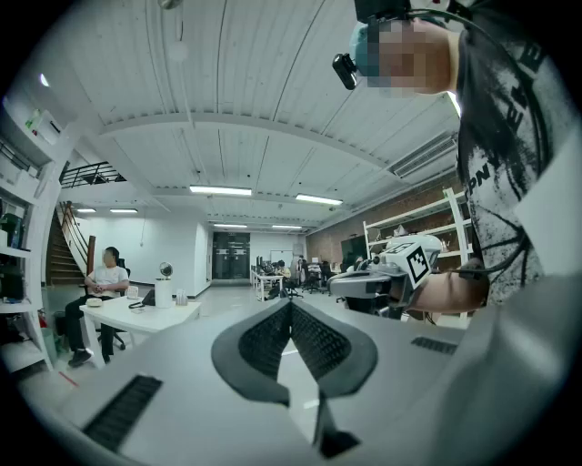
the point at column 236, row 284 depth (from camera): 516.8 centimetres.
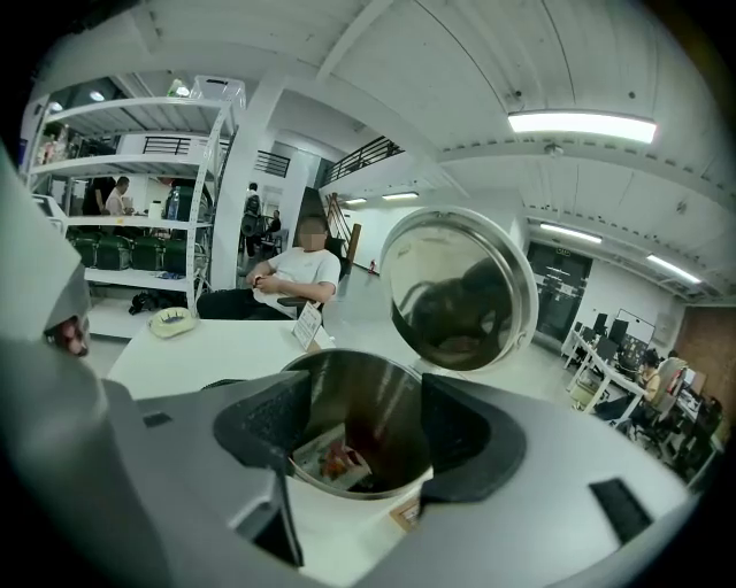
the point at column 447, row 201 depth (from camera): 339.7 centimetres.
